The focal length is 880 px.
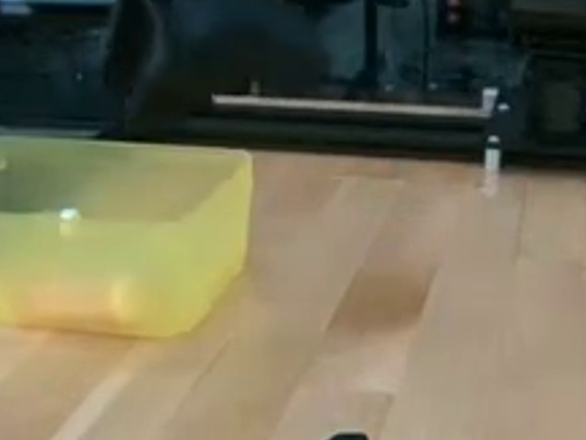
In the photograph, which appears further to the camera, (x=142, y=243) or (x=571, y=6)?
(x=571, y=6)

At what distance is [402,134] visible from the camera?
830 mm

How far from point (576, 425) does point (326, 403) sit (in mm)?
124

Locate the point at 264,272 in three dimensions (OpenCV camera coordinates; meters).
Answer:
(-0.017, 0.036, 0.590)

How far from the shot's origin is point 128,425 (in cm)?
42.6

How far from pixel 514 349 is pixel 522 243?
158 mm

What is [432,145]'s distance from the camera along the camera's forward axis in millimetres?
814

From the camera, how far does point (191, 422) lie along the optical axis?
425 mm

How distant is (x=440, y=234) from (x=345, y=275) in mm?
100

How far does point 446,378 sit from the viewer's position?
1.483 feet

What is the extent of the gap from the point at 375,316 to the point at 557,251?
0.17 meters

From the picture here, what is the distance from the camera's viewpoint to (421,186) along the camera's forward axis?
753 mm

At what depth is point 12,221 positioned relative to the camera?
484 millimetres

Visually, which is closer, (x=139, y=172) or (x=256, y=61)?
(x=256, y=61)

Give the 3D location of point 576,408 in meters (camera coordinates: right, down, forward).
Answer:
(0.141, 0.093, 0.416)

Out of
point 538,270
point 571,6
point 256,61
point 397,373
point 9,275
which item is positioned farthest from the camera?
point 571,6

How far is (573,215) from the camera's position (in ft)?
2.19
